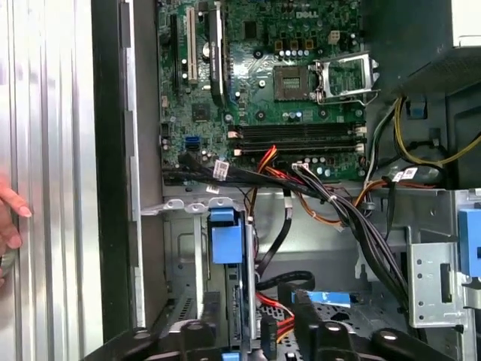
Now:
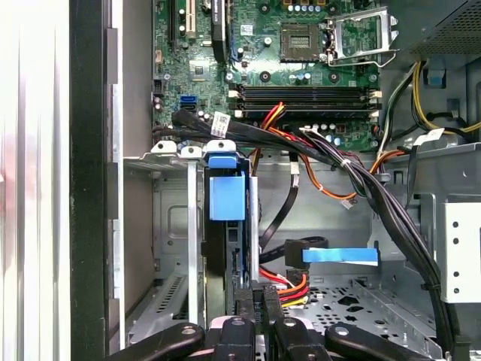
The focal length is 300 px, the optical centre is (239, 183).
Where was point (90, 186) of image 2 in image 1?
[115, 241]
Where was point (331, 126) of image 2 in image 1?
[322, 159]
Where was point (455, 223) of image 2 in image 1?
[419, 261]
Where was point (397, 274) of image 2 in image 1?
[384, 292]
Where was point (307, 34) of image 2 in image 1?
[298, 75]
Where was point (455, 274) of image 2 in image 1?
[420, 303]
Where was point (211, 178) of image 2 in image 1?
[213, 229]
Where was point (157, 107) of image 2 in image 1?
[165, 147]
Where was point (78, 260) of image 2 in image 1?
[108, 301]
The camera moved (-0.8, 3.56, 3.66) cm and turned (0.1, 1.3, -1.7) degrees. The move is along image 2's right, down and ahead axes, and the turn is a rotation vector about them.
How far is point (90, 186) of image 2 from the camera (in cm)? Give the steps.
In image 1: (115, 241)
Lens distortion: small
With the camera's turn undone = (115, 241) rotated by (-0.1, -1.3, 1.7) degrees = (105, 238)
Parallax in y = 238 - 186 = 52 px
Pixels from centre = 238 - 183 = 55 px
Depth = (focal length · move down - pixels from centre · move ahead) / parallax = (300 · 3.56 - 55 · 3.66) / 52 = (1068 - 201.3) / 52 = 866.7 / 52 = 16.7 cm
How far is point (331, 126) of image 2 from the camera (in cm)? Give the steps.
In image 1: (322, 159)
Lens distortion: small
With the camera's turn undone = (322, 159) rotated by (-0.1, -1.3, 1.7) degrees = (315, 162)
Parallax in y = 162 - 126 = 36 px
Pixels from centre = 162 - 183 = -21 px
Depth = (focal length · move down - pixels from centre · move ahead) / parallax = (300 · 3.56 - (-21) · 3.66) / 36 = (1068 - (-76.86)) / 36 = 1144.86 / 36 = 31.8 cm
